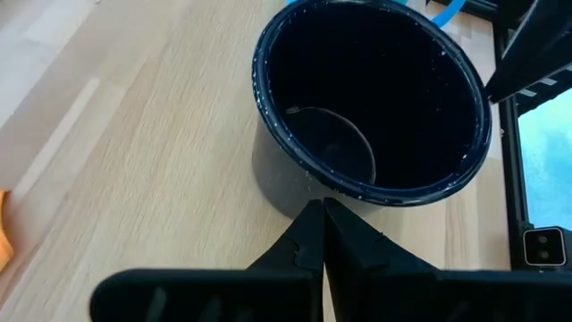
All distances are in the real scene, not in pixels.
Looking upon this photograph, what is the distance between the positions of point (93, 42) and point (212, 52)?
0.838 feet

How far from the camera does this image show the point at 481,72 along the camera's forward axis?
0.508m

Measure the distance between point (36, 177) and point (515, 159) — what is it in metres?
0.621

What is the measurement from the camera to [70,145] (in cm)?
31.4

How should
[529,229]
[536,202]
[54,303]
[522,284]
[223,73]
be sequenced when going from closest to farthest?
[522,284] < [54,303] < [223,73] < [529,229] < [536,202]

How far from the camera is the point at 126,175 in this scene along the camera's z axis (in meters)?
0.171

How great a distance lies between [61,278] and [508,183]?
0.519 meters

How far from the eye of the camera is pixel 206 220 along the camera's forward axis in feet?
0.562

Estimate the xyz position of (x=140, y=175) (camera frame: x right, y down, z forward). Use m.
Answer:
(-0.089, 0.007, 0.173)

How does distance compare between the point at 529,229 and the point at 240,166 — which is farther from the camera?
the point at 529,229

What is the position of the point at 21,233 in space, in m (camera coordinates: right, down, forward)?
(-0.254, 0.066, 0.273)

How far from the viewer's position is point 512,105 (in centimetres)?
47.8

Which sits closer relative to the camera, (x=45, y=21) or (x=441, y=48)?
(x=441, y=48)

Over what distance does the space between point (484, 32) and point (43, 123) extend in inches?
28.28

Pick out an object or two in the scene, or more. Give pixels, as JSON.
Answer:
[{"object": "black mug", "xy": [371, 98]}]

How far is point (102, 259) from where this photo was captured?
153 millimetres

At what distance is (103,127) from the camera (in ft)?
1.079

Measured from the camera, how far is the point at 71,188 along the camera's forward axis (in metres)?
0.297
